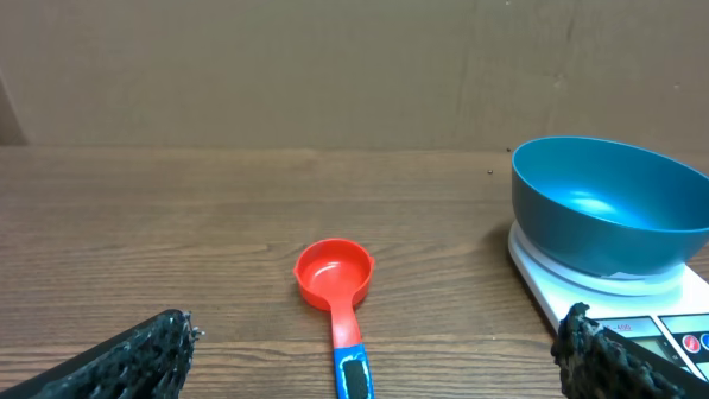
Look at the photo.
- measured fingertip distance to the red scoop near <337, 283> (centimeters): 24.4
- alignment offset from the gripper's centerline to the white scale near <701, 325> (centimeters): 24.6 right / 14.6 down
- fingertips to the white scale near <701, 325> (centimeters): 32.2
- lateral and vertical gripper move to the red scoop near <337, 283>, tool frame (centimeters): 3.6 left / 14.2 down
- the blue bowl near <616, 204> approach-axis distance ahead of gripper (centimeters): 27.1
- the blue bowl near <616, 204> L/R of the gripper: right
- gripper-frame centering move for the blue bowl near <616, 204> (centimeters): 23.7 right / 10.5 down
